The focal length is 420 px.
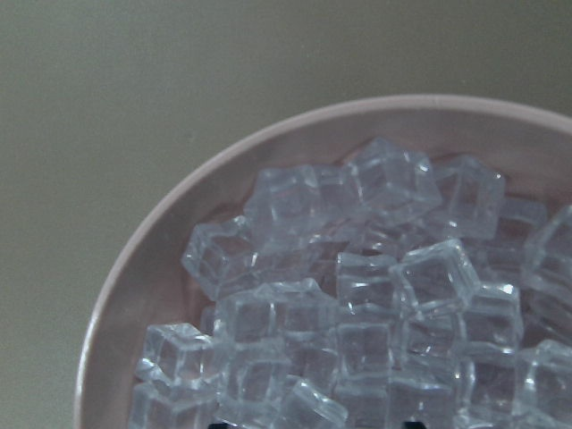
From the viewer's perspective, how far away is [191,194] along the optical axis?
137 mm

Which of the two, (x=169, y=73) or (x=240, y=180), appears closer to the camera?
(x=240, y=180)

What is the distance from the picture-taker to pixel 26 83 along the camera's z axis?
26.1cm

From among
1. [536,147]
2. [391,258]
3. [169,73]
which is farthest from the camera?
[169,73]

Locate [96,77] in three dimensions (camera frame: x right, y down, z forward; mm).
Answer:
(-113, -83, 247)

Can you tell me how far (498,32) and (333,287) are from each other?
139mm

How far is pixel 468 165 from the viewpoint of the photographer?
0.448 feet

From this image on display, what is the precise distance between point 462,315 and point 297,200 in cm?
7.1

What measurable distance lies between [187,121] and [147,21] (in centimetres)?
6.4

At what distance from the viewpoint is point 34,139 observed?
0.259 meters

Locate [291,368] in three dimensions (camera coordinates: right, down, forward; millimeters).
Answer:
(2, 58, 159)

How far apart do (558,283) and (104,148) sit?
0.765 feet

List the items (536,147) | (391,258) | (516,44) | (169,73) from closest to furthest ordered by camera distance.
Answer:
(536,147)
(391,258)
(516,44)
(169,73)

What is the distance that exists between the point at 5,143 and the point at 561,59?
313mm

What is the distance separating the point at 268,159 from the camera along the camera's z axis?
0.135 metres

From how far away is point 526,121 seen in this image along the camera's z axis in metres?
0.123

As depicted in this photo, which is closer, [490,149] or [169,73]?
[490,149]

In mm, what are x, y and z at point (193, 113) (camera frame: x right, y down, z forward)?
(-51, -57, 230)

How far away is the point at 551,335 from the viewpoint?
0.466 feet

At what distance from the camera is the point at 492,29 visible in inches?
7.46

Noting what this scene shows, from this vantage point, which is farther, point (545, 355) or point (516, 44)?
point (516, 44)

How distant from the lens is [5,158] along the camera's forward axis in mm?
265

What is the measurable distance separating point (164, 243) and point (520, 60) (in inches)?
6.82
